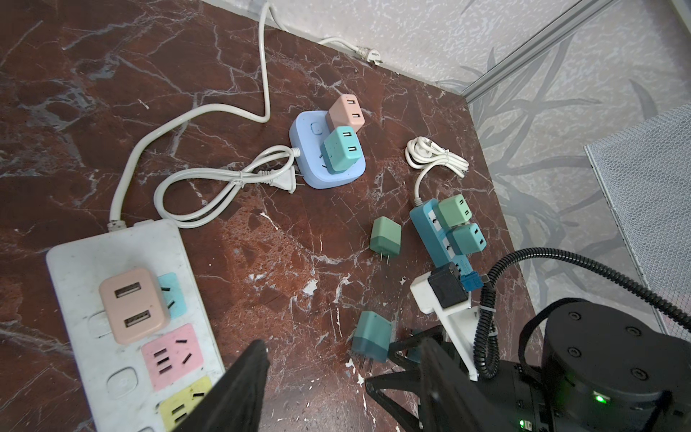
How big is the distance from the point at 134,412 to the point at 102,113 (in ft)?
0.80

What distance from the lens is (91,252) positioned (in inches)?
7.13

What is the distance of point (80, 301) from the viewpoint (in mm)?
172

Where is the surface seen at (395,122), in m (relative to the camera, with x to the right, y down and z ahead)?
(0.101, -0.170, 0.478)

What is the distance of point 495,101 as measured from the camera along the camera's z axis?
0.67 m

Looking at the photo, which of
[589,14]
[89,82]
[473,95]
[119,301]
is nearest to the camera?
[119,301]

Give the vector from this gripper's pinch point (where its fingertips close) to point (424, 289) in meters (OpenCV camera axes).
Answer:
(0.079, 0.018, 0.144)

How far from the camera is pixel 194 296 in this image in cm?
20.8

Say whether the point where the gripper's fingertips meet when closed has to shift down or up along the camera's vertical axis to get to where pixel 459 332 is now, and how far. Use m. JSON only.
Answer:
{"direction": "down", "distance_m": 0.052}

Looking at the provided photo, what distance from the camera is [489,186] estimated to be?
623 mm

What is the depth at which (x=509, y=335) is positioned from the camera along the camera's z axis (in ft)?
1.63

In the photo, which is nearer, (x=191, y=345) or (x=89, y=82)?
(x=191, y=345)

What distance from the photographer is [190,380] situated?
0.19m

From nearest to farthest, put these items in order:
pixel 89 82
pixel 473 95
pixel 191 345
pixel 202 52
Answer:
pixel 191 345
pixel 89 82
pixel 202 52
pixel 473 95

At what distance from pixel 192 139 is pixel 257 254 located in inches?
5.52

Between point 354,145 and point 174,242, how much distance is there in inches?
8.11

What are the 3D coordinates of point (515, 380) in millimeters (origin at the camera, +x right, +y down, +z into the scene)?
(150, 135, 211)

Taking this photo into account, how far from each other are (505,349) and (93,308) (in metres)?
0.61

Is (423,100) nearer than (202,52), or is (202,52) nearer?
(202,52)

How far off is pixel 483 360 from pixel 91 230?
35.2 centimetres

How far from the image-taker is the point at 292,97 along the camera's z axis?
1.176 ft

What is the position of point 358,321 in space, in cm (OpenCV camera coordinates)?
(1.9, 12.7, 30.9)

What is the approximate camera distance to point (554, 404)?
0.587ft

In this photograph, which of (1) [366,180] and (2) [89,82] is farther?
(1) [366,180]

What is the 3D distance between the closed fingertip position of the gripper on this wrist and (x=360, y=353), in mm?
226

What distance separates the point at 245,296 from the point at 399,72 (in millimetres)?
539

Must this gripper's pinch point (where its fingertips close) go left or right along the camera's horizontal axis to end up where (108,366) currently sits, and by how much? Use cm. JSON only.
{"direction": "left", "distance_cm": 16.6}
